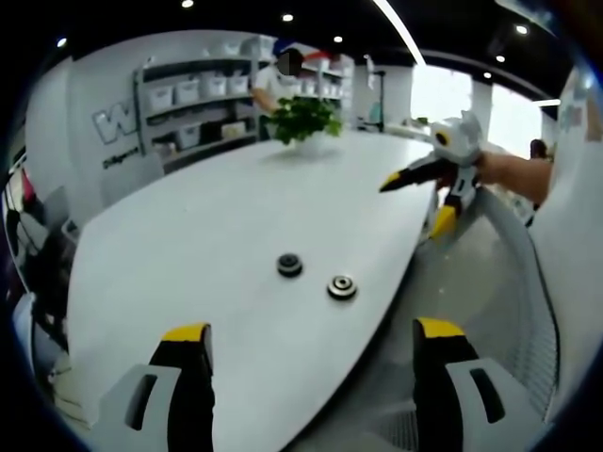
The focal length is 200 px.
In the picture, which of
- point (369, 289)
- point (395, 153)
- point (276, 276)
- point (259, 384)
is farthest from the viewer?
point (395, 153)

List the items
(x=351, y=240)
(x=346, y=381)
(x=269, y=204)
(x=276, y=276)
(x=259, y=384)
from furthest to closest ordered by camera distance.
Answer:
(x=269, y=204)
(x=351, y=240)
(x=276, y=276)
(x=346, y=381)
(x=259, y=384)

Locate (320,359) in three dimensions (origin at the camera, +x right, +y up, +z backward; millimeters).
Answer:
(16, -157, -209)

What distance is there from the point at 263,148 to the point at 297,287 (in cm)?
107.6

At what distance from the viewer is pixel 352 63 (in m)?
3.30

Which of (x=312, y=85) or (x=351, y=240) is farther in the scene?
(x=312, y=85)

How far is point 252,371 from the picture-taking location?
0.636 ft

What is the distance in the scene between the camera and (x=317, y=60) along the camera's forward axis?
2.56m

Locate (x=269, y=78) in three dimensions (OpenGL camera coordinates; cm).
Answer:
(-31.8, 127.2, -129.3)

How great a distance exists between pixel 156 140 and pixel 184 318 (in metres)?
2.58

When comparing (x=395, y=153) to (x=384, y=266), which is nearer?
(x=384, y=266)

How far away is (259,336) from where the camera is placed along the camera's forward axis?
0.23 meters

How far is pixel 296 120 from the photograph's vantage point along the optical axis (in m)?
0.79

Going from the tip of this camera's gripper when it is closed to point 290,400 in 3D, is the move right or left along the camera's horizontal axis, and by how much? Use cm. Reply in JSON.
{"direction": "left", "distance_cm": 2.3}

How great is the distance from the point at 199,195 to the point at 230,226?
27.8 centimetres

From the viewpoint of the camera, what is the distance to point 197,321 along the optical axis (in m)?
0.25

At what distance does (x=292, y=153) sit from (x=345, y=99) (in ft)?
12.02

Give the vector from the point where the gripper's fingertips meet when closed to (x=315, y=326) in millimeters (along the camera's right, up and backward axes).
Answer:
(6, -70, -133)

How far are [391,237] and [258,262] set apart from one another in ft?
0.89

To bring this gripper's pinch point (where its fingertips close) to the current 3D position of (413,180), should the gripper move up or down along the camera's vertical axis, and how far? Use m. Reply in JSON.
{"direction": "up", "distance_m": 0.144}

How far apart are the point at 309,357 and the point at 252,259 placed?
20.7 centimetres

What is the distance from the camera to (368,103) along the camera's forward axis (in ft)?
13.52

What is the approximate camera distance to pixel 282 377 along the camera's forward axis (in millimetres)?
190

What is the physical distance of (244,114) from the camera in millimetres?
2518

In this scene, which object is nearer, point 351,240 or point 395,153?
point 351,240

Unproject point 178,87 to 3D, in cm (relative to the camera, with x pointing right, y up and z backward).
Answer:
(-130.4, 145.3, -130.0)

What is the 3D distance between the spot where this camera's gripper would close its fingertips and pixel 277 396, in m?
0.14
